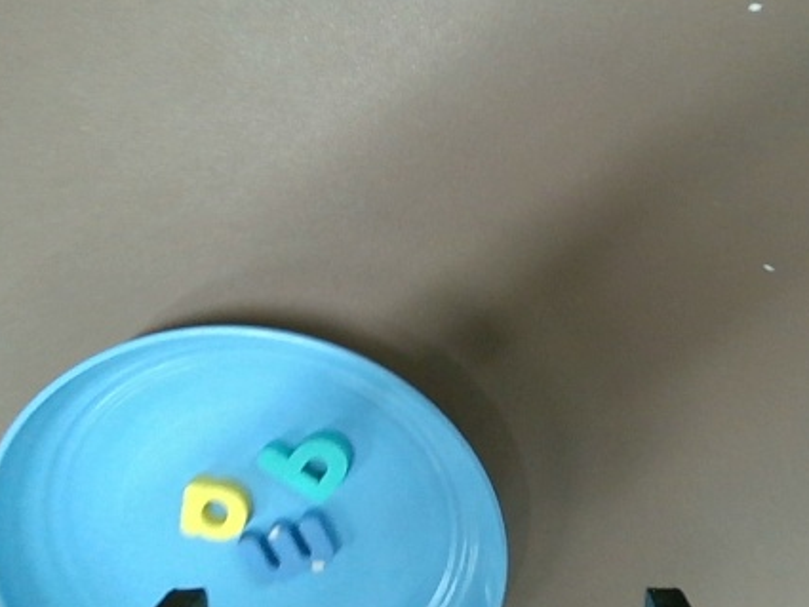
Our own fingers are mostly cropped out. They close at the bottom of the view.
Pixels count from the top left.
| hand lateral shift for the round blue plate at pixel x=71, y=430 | 13.8 cm to the left |
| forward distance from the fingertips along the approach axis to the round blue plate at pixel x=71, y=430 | 10.6 cm |
